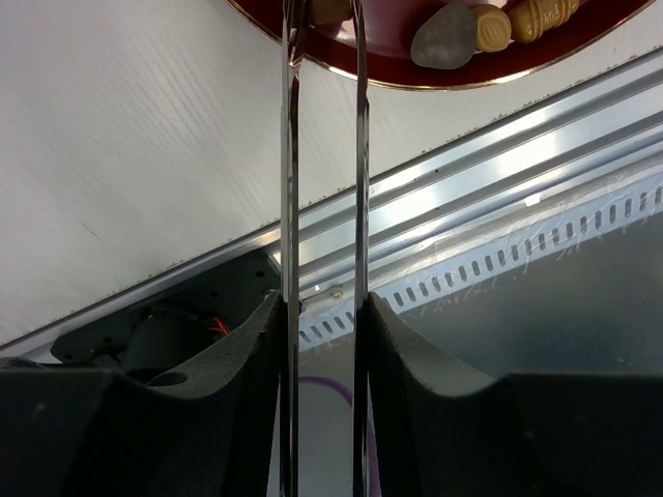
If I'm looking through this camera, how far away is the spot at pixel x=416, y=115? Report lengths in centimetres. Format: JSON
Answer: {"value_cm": 24.8}
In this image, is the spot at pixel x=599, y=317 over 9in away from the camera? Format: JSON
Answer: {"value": true}
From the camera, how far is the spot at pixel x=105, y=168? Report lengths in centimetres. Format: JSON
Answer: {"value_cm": 24.7}
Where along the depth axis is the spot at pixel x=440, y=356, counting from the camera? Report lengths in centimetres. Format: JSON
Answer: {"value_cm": 8.6}
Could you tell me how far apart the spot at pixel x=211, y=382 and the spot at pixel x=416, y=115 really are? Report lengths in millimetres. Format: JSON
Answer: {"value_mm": 221}
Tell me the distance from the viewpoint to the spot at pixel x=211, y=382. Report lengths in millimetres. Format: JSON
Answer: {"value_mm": 68}
